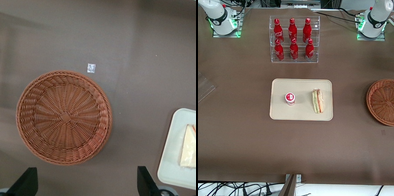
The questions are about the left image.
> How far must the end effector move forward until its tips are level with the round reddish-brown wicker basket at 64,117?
approx. 39.4 cm
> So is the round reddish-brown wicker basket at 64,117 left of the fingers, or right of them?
left
